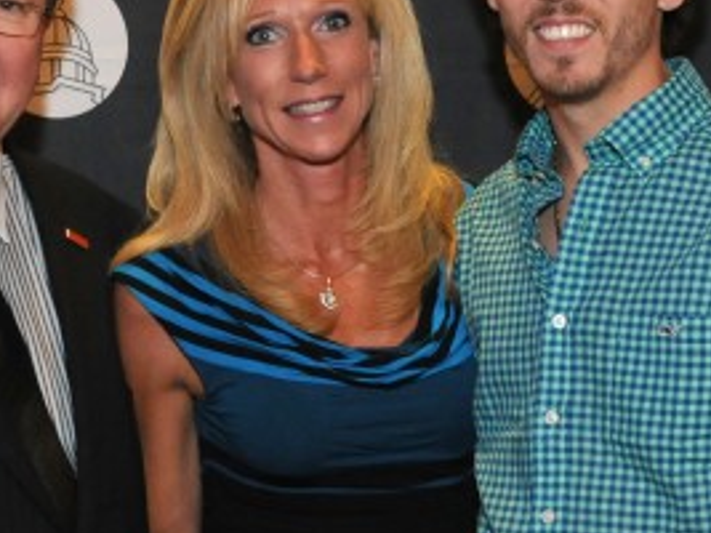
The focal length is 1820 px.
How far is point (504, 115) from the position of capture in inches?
149

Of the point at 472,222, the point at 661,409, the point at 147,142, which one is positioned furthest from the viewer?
the point at 147,142

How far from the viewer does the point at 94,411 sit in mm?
2678

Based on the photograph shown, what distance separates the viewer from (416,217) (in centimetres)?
309

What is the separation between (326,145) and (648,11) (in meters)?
0.69

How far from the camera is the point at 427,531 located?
2.91 metres

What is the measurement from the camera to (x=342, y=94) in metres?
3.00

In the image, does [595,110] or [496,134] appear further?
[496,134]

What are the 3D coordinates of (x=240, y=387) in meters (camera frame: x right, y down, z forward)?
(-0.18, 0.19, 2.90)

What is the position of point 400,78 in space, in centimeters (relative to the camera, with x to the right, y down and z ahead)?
(8, -32, 314)

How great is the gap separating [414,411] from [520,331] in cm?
44

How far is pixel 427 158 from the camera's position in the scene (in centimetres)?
319

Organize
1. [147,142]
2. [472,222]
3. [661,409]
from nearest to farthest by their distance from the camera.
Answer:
[661,409]
[472,222]
[147,142]

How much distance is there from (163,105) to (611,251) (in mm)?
1049

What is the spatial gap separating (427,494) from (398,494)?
0.05 m

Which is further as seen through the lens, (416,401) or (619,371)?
(416,401)

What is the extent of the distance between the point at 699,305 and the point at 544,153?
389mm

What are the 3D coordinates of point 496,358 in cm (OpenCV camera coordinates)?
(20, 13, 254)

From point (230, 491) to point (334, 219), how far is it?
49cm

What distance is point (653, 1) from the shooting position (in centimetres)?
249

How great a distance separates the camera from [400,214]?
3091mm

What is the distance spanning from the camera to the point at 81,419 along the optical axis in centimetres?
265
